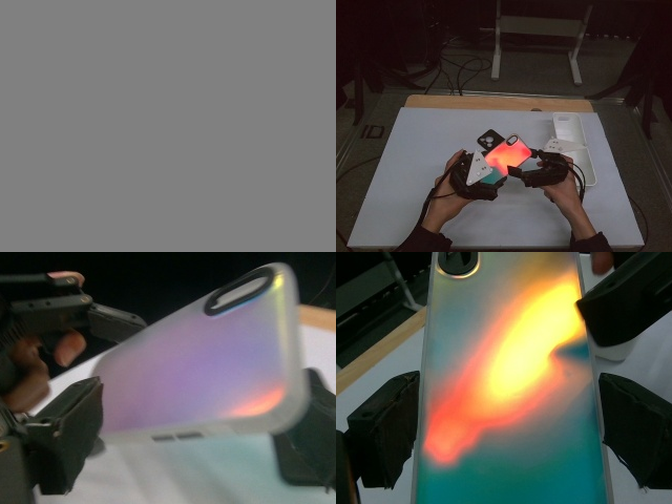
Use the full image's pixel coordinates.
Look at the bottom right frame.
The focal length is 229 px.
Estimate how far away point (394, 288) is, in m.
2.195
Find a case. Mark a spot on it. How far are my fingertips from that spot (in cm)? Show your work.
Where the fingertips would meet: at (506, 393), depth ~ 11.4 cm
Case: at (511, 383), depth ~ 8.4 cm
Ahead = object depth - fingertip depth = 8.4 - 11.4 = -3.0 cm
Right of the fingertips ~ -0.1 cm
Down from the fingertips ~ -0.5 cm
Distance = sqrt(ahead**2 + right**2 + down**2) = sqrt((-3.0)**2 + (-0.1)**2 + (-0.5)**2) = 3.0 cm
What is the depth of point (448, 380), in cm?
8.4
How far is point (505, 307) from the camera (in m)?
0.093
